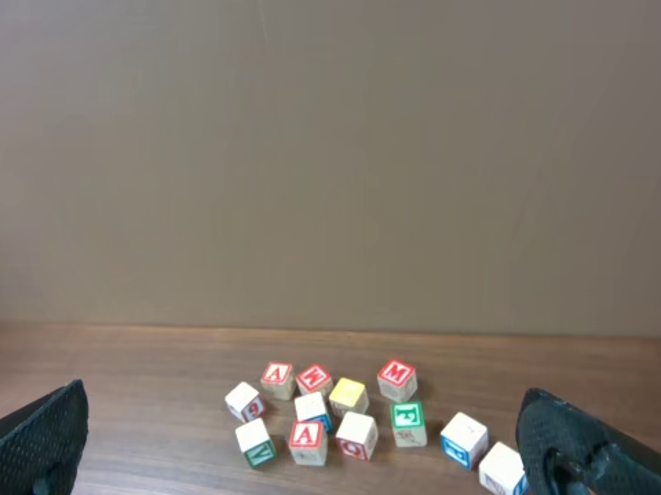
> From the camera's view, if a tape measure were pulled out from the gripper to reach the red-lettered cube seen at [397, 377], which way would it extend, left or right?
right
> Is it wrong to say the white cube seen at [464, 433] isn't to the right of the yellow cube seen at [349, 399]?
yes
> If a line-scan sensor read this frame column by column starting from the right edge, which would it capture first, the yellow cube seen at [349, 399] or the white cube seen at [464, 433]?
the white cube
